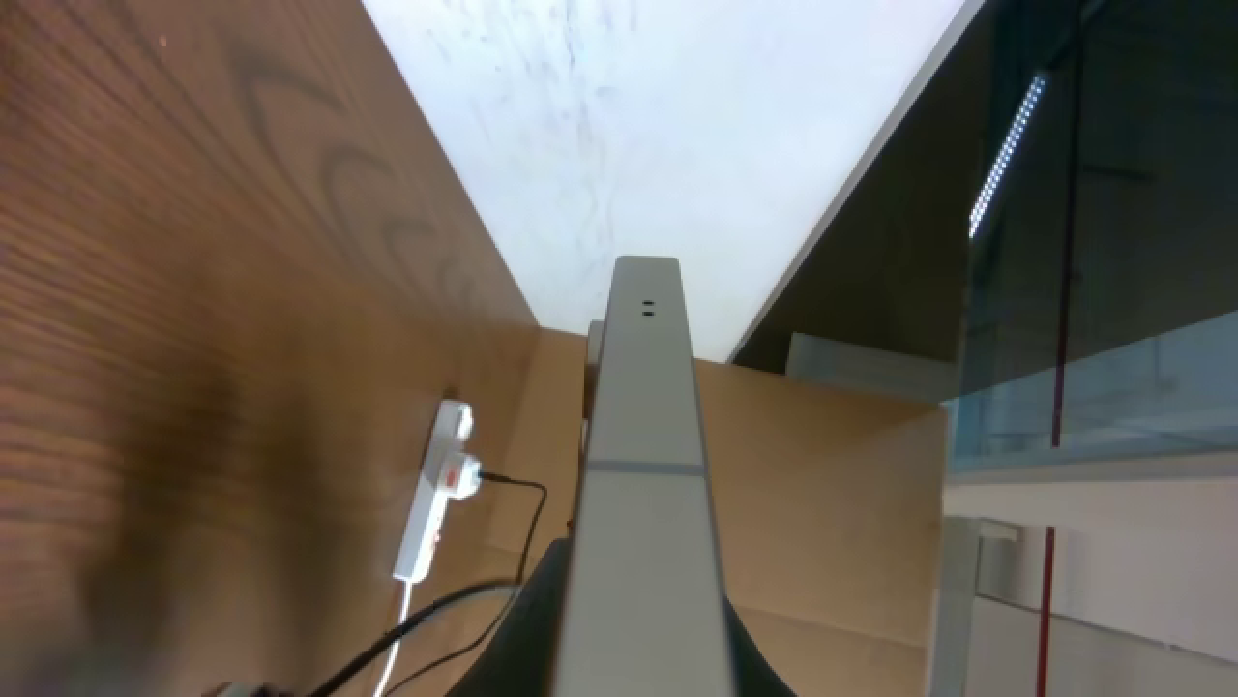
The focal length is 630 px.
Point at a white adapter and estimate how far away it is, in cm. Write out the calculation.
Pixel: (449, 481)
Opposite edges: (421, 582), (469, 405)
Size in pixels = sqrt((469 - 421)**2 + (582 - 405)**2) = 183 px
Physical size ~ 20.9 cm
Distance = focal length * physical size / size in pixels = 630 * 20.9 / 183 = 72.0 cm
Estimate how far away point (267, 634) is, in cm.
46.3
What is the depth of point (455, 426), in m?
0.729
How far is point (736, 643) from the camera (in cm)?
6.2
